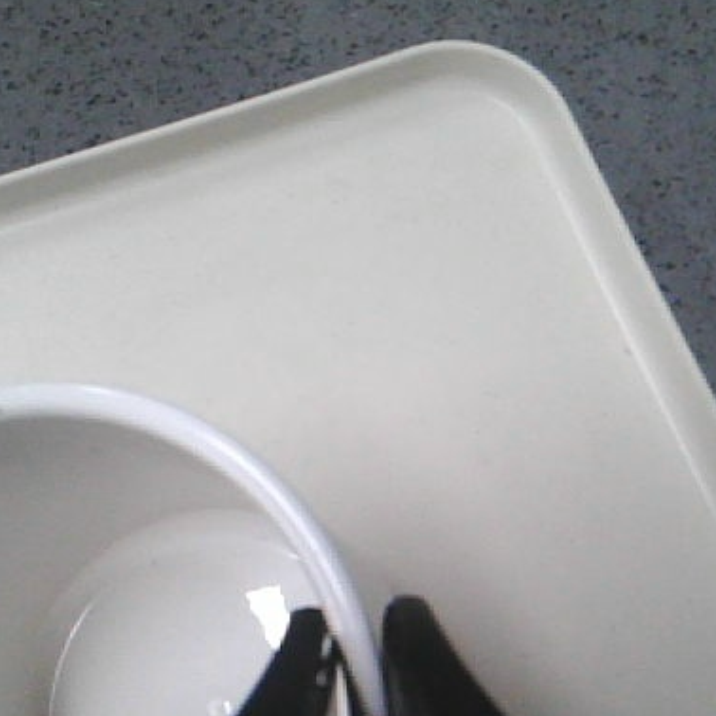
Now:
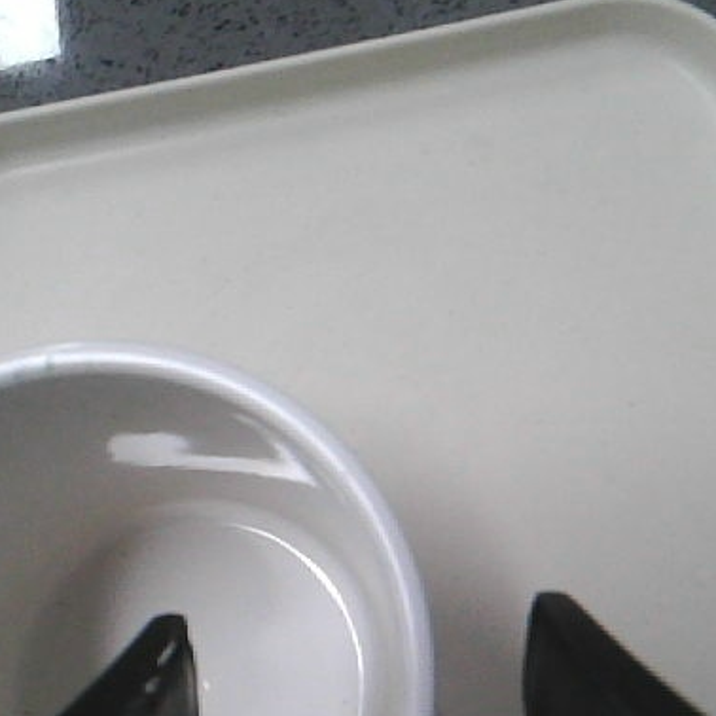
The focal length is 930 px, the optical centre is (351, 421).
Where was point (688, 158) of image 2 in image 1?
[515, 177]
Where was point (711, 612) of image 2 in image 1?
[577, 559]
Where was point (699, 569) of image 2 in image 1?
[564, 524]
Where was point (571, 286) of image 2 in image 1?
[431, 299]
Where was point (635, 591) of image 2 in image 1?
[514, 551]
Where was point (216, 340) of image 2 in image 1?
[129, 384]
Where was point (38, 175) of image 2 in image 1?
out of view
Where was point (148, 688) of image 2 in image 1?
on the gripper
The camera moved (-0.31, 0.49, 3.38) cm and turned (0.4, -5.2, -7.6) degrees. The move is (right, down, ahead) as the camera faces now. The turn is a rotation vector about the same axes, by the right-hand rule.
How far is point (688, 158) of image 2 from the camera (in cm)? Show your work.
Match in image 1: (515, 177)
Lens distortion: small
Corrected for the turn = (515, 177) rotated by (-0.4, 5.2, 7.6) degrees = (634, 209)
Disparity in x = 634 − 688 = -54 px
Pixels from centre = 634 − 351 = 283 px
Depth = (focal length × move right − pixels from centre × move ahead) / disparity = (930 × (-0.31) − 283 × 3.38) / (-54) = (-288.3 − 956.54) / (-54) = -1244.84 / (-54) = 23.1 cm
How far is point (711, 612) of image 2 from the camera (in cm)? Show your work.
Match in image 1: (577, 559)
Lens distortion: small
Corrected for the turn = (577, 559) rotated by (-0.4, 5.2, 7.6) degrees = (647, 604)
Disparity in x = 647 − 711 = -64 px
Pixels from centre = 647 − 351 = 296 px
Depth = (focal length × move right − pixels from centre × move ahead) / disparity = (930 × (-0.31) − 296 × 3.38) / (-64) = (-288.3 − 1000.48) / (-64) = -1288.78 / (-64) = 20.1 cm
